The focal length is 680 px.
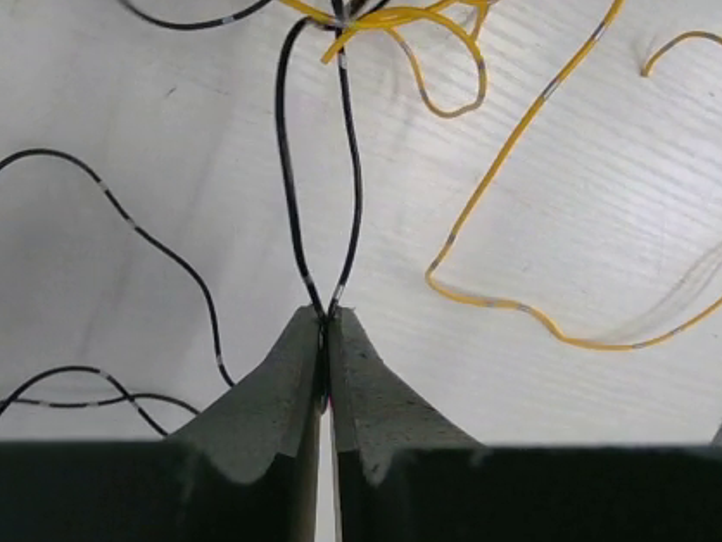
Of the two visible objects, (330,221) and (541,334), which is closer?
(330,221)

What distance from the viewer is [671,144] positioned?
20.6cm

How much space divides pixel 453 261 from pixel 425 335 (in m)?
0.03

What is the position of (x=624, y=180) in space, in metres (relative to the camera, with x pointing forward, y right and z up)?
(0.207, 0.079, 0.027)

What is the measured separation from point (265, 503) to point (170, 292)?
154mm

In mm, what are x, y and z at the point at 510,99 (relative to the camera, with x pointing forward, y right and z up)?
(190, 41, 48)

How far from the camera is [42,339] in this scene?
0.18 m

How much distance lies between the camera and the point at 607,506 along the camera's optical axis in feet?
0.10

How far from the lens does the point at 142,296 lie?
187 mm

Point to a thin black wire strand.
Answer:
(358,194)

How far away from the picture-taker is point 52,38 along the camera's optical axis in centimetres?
15.8

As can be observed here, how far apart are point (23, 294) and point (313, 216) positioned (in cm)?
8.3

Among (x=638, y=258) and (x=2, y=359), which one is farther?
(x=638, y=258)

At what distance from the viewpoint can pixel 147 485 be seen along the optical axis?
0.03 metres

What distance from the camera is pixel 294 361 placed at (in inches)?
4.24

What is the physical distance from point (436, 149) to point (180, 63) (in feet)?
0.24

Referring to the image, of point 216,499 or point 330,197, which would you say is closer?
point 216,499

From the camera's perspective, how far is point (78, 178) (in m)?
0.17
